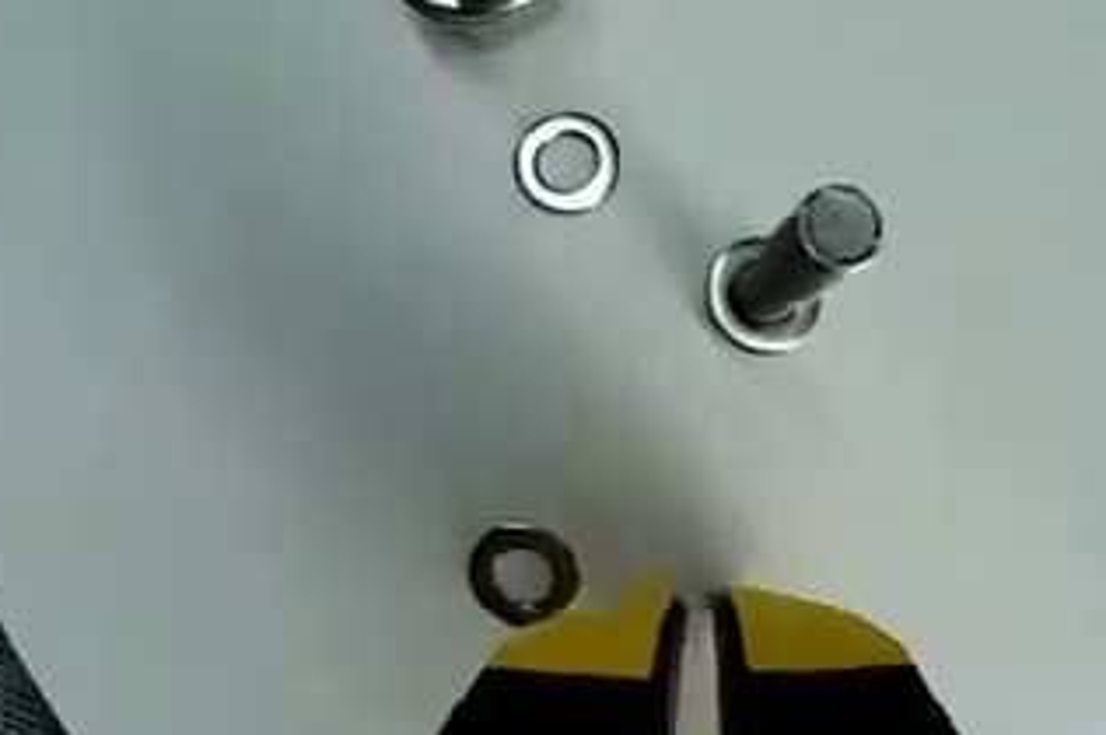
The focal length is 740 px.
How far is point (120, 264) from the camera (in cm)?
14.0
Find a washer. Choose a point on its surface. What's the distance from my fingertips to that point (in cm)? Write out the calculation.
Where the fingertips would meet: at (723, 570), depth ~ 12.8 cm
Washer: at (568, 201), depth ~ 14.8 cm
Forward = object depth - fingertip depth = 14.8 - 12.8 = 2.0 cm
Right of the fingertips ~ -3.0 cm
Down from the fingertips ~ -6.9 cm
Total distance = sqrt(forward**2 + right**2 + down**2) = sqrt(2.0**2 + (-3.0)**2 + (-6.9)**2) = 7.8 cm
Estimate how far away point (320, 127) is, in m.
0.15
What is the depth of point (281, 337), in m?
0.14
